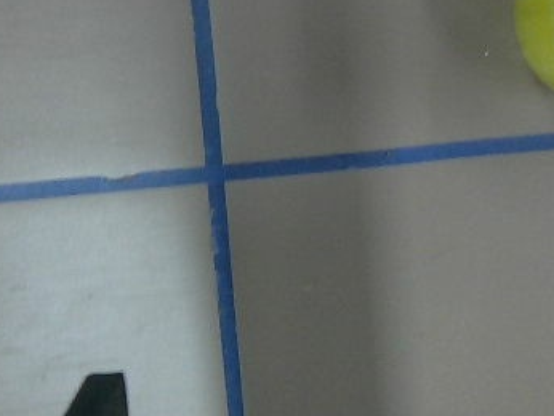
Question: Give the depth of the point at (351,391) relative to the camera. Reply in plain English.
Answer: 0.47 m, roughly.

Question: Distance of the point at (96,162) from the lens? Reply in plain English.
Answer: Close to 0.43 m.

Question: Depth of the point at (325,79) from the viewer? Reply in plain English.
Answer: Roughly 0.43 m.

Question: The point at (503,277) to the point at (351,391), how far? Reply in plain English.
Answer: About 0.12 m, straight-line.

